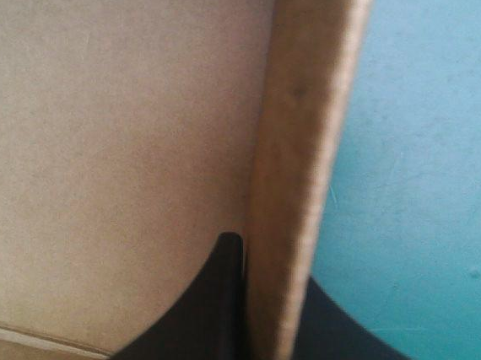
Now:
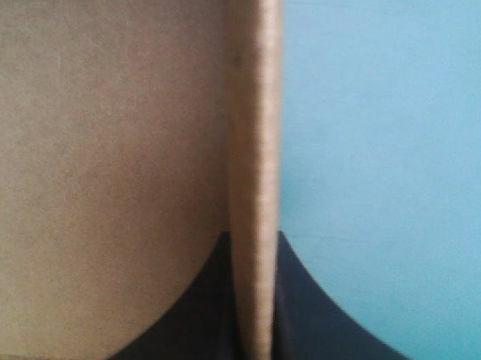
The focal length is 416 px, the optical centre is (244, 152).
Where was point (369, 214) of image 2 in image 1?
out of view
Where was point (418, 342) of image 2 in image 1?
out of view
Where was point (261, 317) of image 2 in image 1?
moved
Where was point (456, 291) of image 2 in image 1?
out of view
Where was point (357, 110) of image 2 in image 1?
out of view
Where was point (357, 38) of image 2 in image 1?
out of view
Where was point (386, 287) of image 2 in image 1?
out of view
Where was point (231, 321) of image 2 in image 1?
on the gripper
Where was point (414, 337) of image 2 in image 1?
out of view
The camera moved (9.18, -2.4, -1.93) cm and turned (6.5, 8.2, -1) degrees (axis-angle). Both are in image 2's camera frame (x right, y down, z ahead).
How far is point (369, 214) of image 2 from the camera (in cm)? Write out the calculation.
Match in image 1: out of view, so can't triangulate
Estimated depth ≈ 22.4 cm
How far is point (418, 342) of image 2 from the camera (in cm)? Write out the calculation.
Match in image 1: out of view, so can't triangulate
Estimated depth ≈ 23.0 cm
